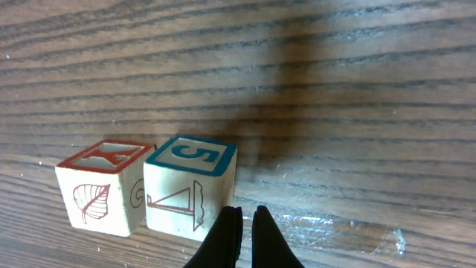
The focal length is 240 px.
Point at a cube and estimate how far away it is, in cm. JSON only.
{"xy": [100, 175], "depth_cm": 9.2}
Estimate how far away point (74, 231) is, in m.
0.154
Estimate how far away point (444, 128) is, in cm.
8.9
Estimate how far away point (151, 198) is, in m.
0.091
